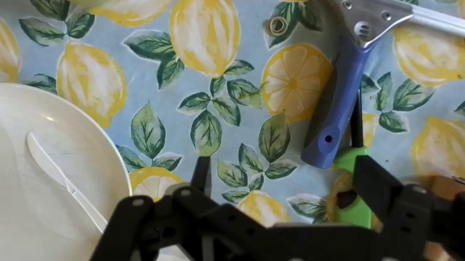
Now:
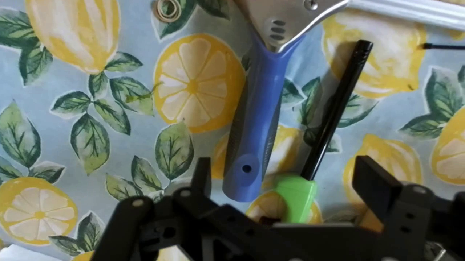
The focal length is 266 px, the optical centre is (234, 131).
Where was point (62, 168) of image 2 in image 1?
[180, 157]
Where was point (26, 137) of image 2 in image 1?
[154, 132]
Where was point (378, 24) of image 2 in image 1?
[432, 30]
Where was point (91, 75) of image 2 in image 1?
[212, 79]
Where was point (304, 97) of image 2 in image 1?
[379, 88]
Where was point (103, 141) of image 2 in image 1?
[217, 132]
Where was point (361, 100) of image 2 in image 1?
[423, 88]
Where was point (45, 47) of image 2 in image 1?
[179, 58]
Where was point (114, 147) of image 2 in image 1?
[225, 137]
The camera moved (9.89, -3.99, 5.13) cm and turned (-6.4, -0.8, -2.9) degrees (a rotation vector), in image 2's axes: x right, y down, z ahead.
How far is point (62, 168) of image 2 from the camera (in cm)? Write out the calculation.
In image 1: (180, 157)
Lens distortion: small
Without the rotation = (180, 157) rotated by (6.4, 0.8, 2.9) degrees = (184, 125)
Disparity in x = 184 − 62 = 122 px
Pixels from centre = 184 − 234 = -50 px
Depth = (focal length × move right − pixels from centre × move ahead) / disparity = (266 × 9.89 − (-50) × 5.13) / 122 = (2630.74 − (-256.5)) / 122 = 2887.24 / 122 = 23.7 cm
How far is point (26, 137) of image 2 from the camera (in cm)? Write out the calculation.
In image 1: (154, 132)
Lens distortion: small
Without the rotation = (154, 132) rotated by (6.4, 0.8, 2.9) degrees = (158, 98)
Disparity in x = 158 − 26 = 132 px
Pixels from centre = 158 − 234 = -76 px
Depth = (focal length × move right − pixels from centre × move ahead) / disparity = (266 × 9.89 − (-76) × 5.13) / 132 = (2630.74 − (-389.88)) / 132 = 3020.62 / 132 = 22.9 cm
